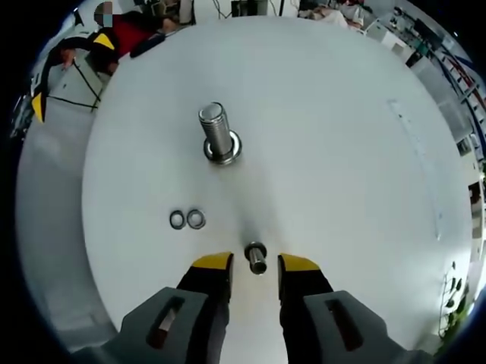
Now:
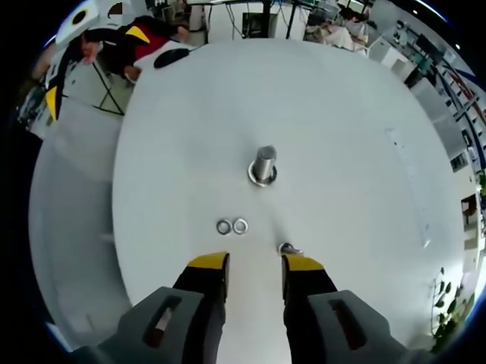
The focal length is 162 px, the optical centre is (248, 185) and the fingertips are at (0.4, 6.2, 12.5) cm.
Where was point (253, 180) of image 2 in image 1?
[210, 158]
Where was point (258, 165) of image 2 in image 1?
[209, 135]
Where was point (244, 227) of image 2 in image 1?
[202, 219]
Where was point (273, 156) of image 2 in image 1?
[218, 115]
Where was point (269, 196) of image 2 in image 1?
[236, 178]
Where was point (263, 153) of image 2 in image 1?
[203, 114]
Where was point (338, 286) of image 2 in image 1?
[333, 286]
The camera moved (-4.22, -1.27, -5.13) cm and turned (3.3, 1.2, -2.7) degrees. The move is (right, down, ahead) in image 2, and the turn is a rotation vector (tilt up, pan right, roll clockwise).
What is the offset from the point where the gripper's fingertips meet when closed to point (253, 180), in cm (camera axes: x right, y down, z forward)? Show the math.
In image 1: (210, 158)
Lens distortion: small
Corrected for the turn = (210, 158) rotated by (-3.3, -1.2, 2.7) degrees = (208, 166)
Parallax in x = 208 − 253 = -45 px
Pixels from centre = 208 − 248 = -40 px
Depth = (focal length × move right − pixels from centre × move ahead) ÷ parallax = (162 × (-4.22) − (-40) × (-5.13)) ÷ (-45) = (-683.64 − 205.2) ÷ (-45) = -888.84 ÷ (-45) = 19.8 cm
Right of the camera = (x − centre x) × depth ÷ focal length = (253 − 248) × 19.8 ÷ 162 = 0.6 cm
Down from the camera = (y − centre y) × depth ÷ focal length = (180 − 185) × 19.8 ÷ 162 = -0.6 cm
From the fingertips = (right, down, depth) − fingertips = (0.6, -0.6, 19.8) − (0.4, 6.2, 12.5) = (0.2, -6.8, 7.3) cm
Between the fingers? no
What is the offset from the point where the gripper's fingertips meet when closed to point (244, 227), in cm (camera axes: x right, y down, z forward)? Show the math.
In image 1: (202, 219)
Lens distortion: small
Corrected for the turn = (202, 219) rotated by (-3.3, -1.2, 2.7) degrees = (196, 227)
Parallax in x = 196 − 244 = -48 px
Pixels from centre = 196 − 248 = -52 px
Depth = (focal length × move right − pixels from centre × move ahead) ÷ parallax = (162 × (-4.22) − (-52) × (-5.13)) ÷ (-48) = (-683.64 − 266.76) ÷ (-48) = -950.4 ÷ (-48) = 19.8 cm
Right of the camera ≈ -0.5 cm
Down from the camera ≈ 5.3 cm
From the fingertips = (right, down, depth) − fingertips = (-0.5, 5.3, 19.8) − (0.4, 6.2, 12.5) = (-0.9, -0.9, 7.3) cm
Between the fingers? no
